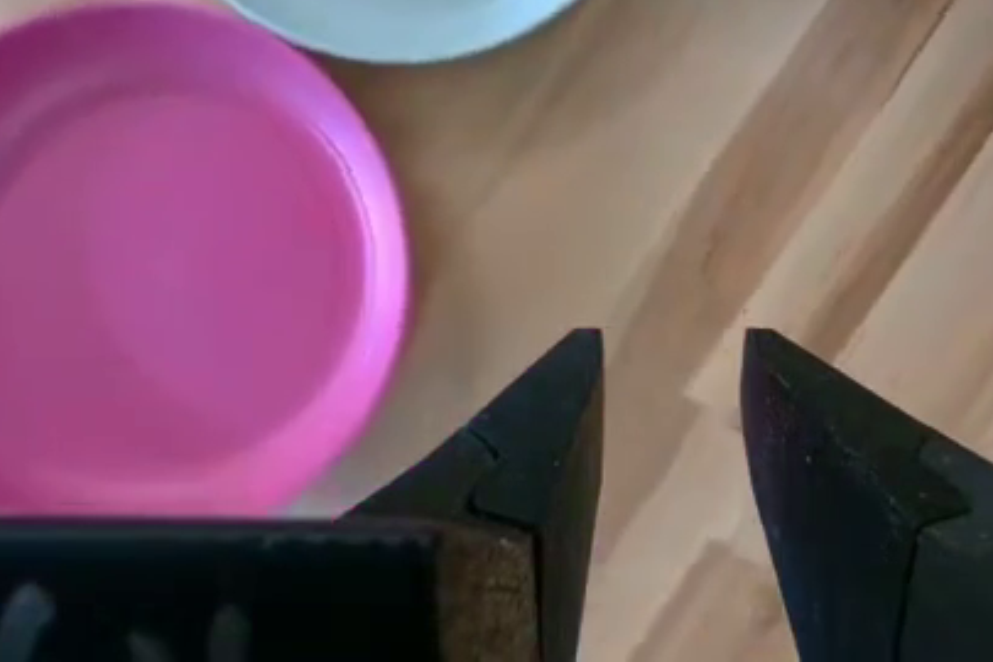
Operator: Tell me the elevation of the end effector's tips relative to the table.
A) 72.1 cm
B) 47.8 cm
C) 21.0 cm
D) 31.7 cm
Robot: C
